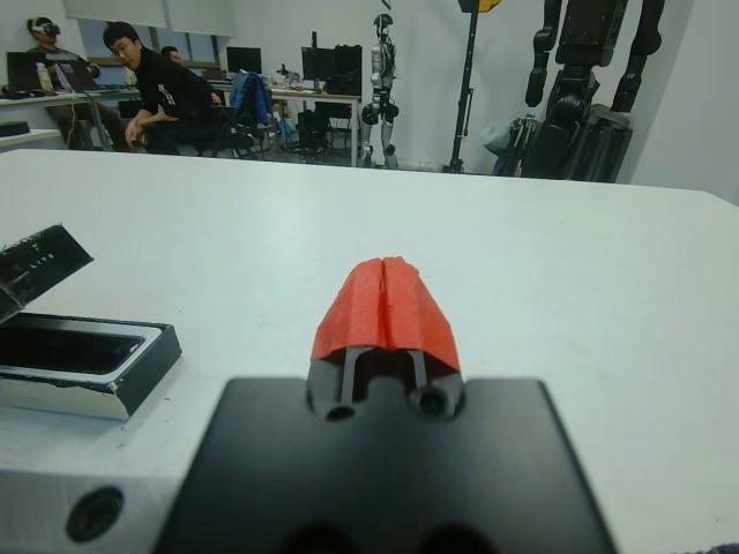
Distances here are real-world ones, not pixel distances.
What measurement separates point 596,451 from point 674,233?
387 millimetres

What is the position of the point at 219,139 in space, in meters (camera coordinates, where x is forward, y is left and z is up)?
(2.346, 1.097, 1.093)

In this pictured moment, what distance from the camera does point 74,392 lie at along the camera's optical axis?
0.154 metres

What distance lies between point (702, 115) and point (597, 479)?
2.436 m

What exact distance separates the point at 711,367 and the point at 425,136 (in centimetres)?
289.4

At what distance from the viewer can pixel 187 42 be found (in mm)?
3484

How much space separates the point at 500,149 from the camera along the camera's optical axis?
7.897ft

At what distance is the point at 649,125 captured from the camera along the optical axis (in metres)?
1.963

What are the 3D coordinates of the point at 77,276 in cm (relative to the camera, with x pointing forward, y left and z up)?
(27.3, 24.2, 1.8)

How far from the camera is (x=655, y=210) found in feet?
1.584

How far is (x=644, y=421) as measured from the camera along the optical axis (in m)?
0.171

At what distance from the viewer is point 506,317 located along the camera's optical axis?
0.245 meters

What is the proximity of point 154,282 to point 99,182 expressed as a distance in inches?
14.10

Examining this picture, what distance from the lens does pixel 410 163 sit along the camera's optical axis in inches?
113.37

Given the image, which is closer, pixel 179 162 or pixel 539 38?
pixel 179 162

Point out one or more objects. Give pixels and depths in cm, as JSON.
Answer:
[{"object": "lifted lid", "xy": [35, 260], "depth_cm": 16.8}, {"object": "box", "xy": [107, 379], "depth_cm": 15.4}]

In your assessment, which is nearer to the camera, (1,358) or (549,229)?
(1,358)

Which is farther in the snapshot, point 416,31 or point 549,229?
point 416,31
